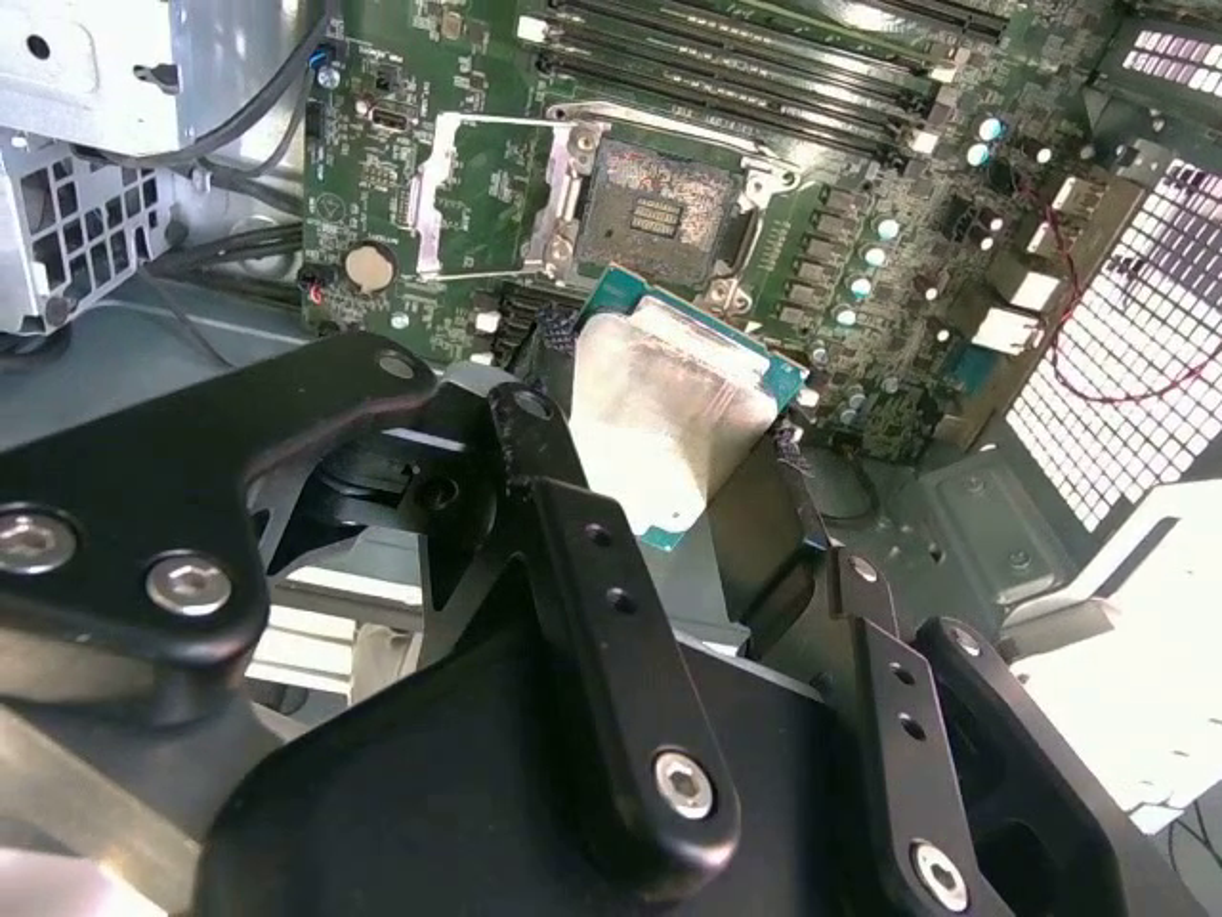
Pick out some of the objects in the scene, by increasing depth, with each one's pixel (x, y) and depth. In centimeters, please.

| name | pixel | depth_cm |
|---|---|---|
| black cable | [298, 60] | 25.2 |
| black RAM slot | [577, 65] | 27.8 |
| black RAM slot | [848, 90] | 28.0 |
| green computer motherboard | [833, 182] | 30.2 |
| metal CPU socket | [663, 218] | 30.8 |
| black cable | [233, 182] | 32.2 |
| black cable | [277, 295] | 34.9 |

